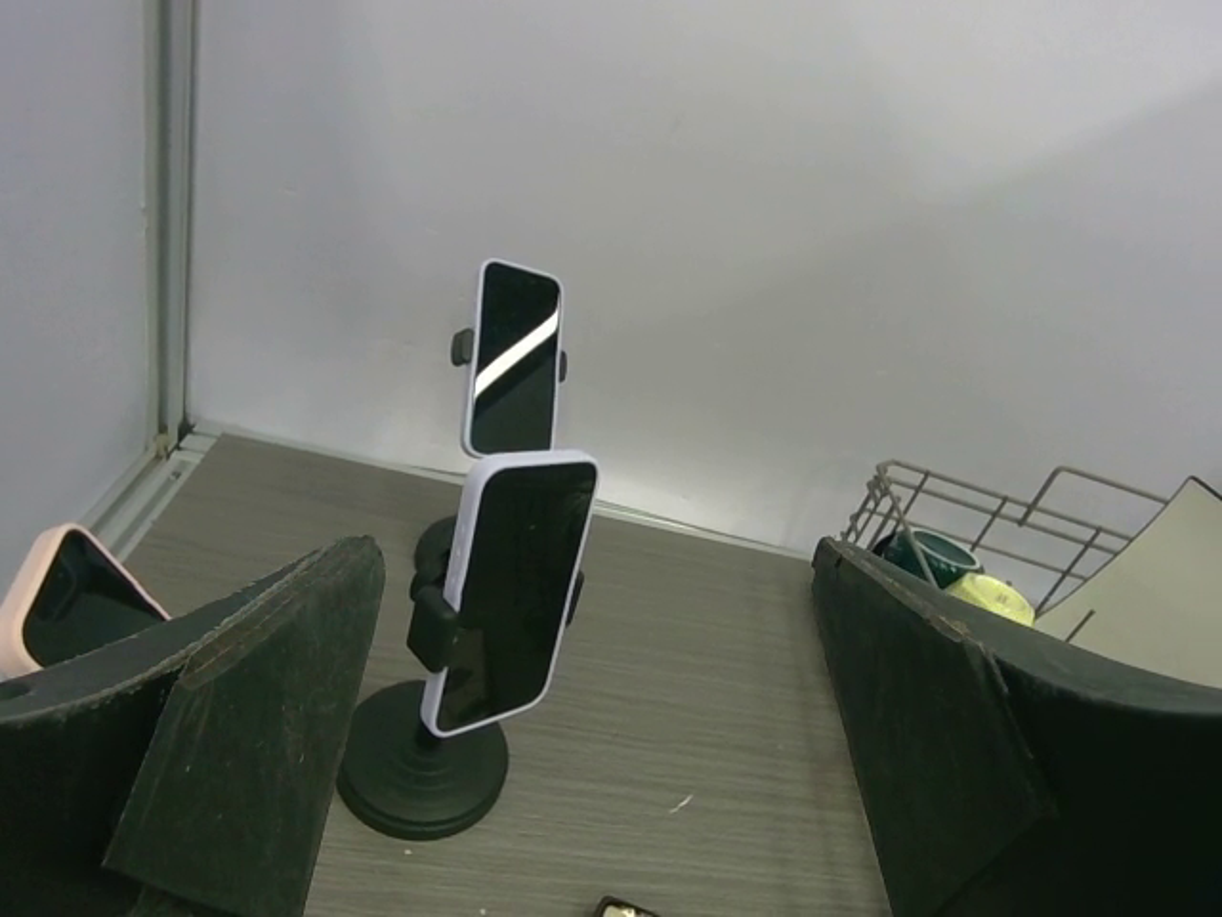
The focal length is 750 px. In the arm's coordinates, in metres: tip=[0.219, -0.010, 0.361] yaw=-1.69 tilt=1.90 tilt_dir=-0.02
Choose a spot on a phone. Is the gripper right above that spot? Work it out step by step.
Phone: at (512, 593)
Spot straight below the gripper: below the image
Offset right in the image ≈ 0.002 m
Offset up in the image ≈ 0.160 m
Image right, in the arm's axes = (cos(yaw), sin(yaw)) = (cos(-1.69), sin(-1.69)) = (-0.119, -0.993)
Image up, in the arm's axes = (-sin(yaw), cos(yaw)) = (0.993, -0.119)
Move = offset right × image right + offset up × image up = 0.002 × (-0.119, -0.993) + 0.160 × (0.993, -0.119) = (0.159, -0.021) m
Target = tip + move = (0.219, -0.010) + (0.159, -0.021) = (0.378, -0.031) m
Distance to move = √(0.159² + (-0.021)²) = 0.160 m
Lined up (within 0.02 m)? 0.160 ≥ 0.02, so no
